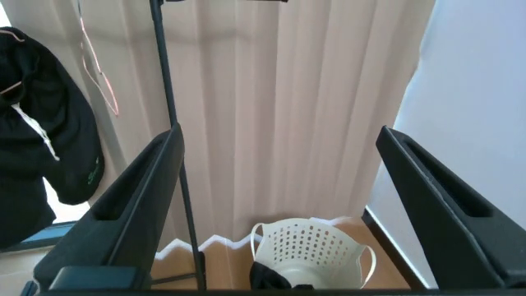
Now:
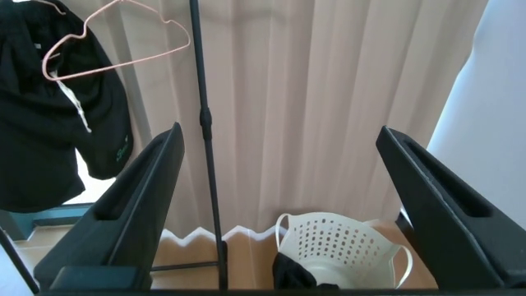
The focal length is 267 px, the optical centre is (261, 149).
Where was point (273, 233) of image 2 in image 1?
[248, 242]
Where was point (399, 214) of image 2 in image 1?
[364, 210]
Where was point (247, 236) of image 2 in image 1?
[224, 245]
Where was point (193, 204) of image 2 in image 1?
[168, 217]
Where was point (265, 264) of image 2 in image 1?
[243, 272]
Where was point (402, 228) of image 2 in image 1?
[368, 225]
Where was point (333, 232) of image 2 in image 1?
[305, 235]
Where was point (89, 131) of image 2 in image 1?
[57, 159]
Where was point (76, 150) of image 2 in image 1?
[44, 179]
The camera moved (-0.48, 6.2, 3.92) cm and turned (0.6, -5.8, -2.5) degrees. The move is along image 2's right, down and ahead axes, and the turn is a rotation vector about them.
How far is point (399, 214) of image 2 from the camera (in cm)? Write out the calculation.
Match in image 1: (364, 210)
Lens distortion: small
Without the rotation = (364, 210) rotated by (-0.6, 5.8, 2.5) degrees = (394, 221)
Shift in y = 221 - 214 = 7 px, too small to triangulate
Estimated depth ~ 149.1 cm
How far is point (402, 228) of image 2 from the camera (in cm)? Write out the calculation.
Match in image 1: (368, 225)
Lens distortion: small
Without the rotation = (368, 225) rotated by (-0.6, 5.8, 2.5) degrees = (397, 237)
Shift in y = 237 - 228 = 9 px, too small to triangulate
Estimated depth ~ 145.8 cm
